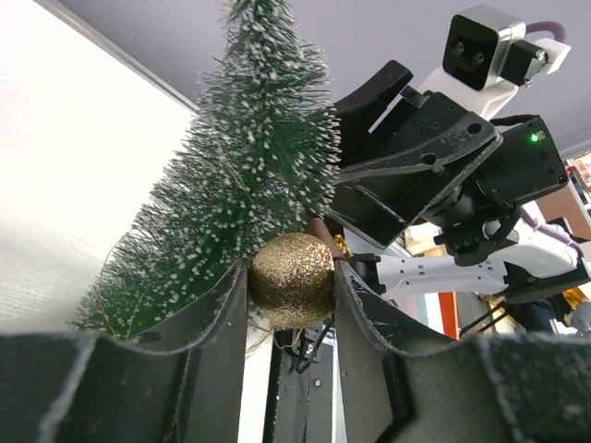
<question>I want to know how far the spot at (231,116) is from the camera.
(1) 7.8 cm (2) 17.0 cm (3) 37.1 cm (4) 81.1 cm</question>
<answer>2</answer>
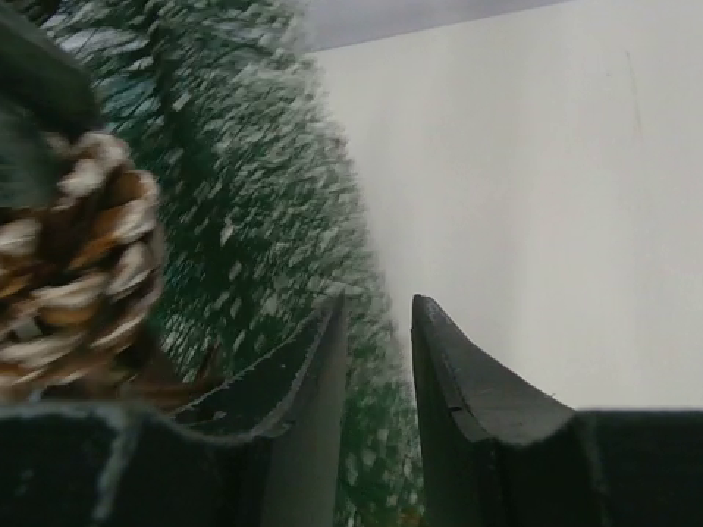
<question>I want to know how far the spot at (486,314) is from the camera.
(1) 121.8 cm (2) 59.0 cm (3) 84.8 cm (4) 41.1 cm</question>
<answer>4</answer>
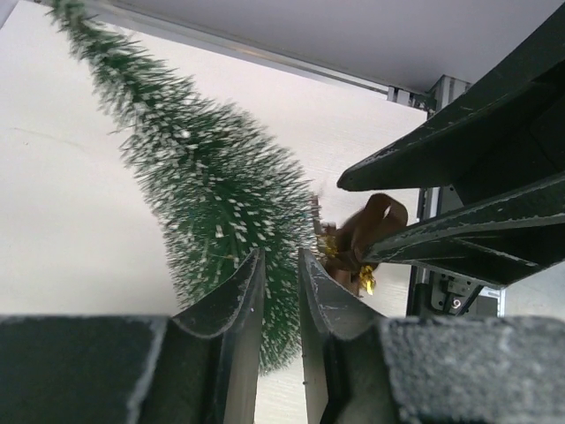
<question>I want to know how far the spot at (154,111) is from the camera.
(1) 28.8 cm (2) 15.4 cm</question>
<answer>2</answer>
